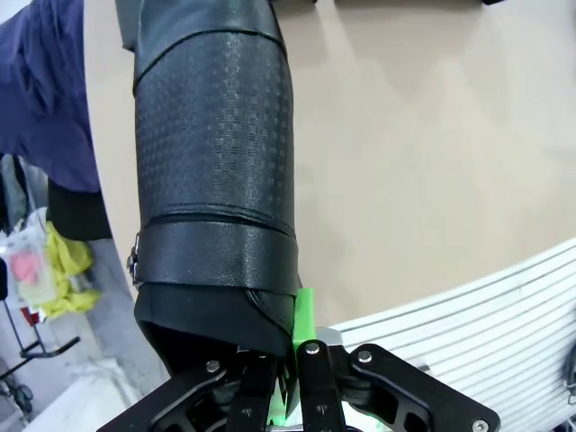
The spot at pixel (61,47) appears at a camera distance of 0.502 m.
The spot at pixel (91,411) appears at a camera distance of 1.073 m.
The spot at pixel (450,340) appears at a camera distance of 0.521 m.
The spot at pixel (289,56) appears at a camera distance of 0.344 m.
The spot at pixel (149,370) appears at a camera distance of 1.391 m.
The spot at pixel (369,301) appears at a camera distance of 0.372 m.
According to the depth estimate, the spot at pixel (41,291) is 1.150 m from the camera.
